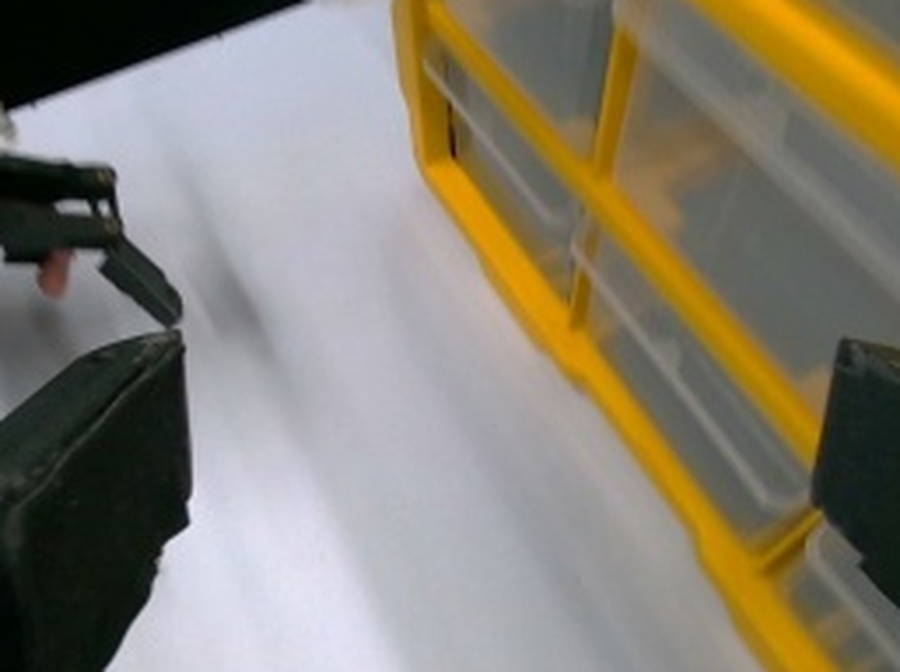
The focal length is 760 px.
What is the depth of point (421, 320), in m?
0.376
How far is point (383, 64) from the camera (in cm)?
47.8
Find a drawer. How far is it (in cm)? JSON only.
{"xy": [751, 470], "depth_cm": 23.3}
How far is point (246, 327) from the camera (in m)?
0.379
